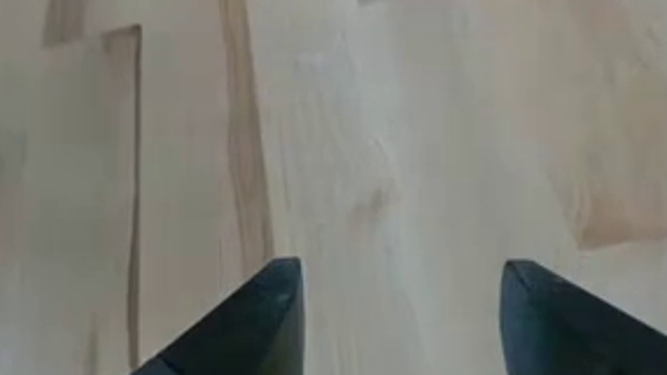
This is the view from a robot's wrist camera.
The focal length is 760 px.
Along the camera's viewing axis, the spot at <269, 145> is 25.7 cm out.
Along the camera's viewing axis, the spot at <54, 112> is 28.4 cm out.
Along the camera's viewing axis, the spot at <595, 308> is 8.8 cm out.
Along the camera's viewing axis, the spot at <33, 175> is 26.8 cm out.
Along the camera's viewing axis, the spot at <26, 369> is 22.5 cm out.
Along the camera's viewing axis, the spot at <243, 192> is 24.8 cm out.
